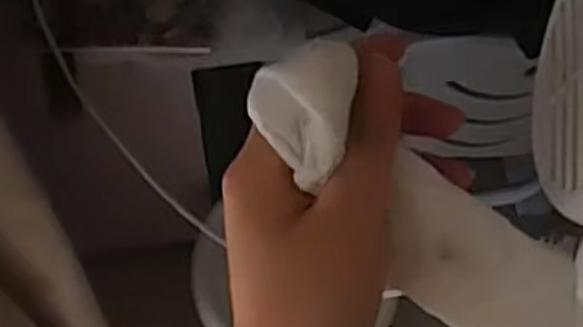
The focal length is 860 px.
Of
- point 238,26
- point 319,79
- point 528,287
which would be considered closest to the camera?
point 319,79

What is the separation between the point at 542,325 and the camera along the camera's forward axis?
0.285m

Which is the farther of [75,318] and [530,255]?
[75,318]

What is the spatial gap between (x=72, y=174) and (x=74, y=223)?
0.179 feet

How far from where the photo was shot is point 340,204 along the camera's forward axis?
0.874 ft

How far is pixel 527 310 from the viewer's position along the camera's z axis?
28.5cm

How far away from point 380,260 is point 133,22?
1.807ft

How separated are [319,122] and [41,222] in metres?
0.548

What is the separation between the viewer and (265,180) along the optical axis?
0.886 ft

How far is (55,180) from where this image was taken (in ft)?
2.699

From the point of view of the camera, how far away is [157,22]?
2.507ft

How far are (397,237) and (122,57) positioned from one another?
0.532m

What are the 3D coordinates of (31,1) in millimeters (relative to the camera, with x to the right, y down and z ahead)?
(-238, -148, 780)

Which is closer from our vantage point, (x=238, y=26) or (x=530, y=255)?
(x=530, y=255)

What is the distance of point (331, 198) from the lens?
0.266 m

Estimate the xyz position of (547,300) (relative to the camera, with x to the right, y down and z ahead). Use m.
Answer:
(0.084, 0.045, 0.284)

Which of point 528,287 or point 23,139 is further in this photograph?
point 23,139

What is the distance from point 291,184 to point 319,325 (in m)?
0.044

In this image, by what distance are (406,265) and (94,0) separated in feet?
1.875

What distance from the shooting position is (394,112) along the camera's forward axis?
0.271 meters

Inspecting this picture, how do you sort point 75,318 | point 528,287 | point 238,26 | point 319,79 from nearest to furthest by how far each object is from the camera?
point 319,79 < point 528,287 < point 238,26 < point 75,318

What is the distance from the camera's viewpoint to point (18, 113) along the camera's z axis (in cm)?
78.7

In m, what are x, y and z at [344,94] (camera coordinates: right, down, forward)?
(0.016, -0.021, 0.259)
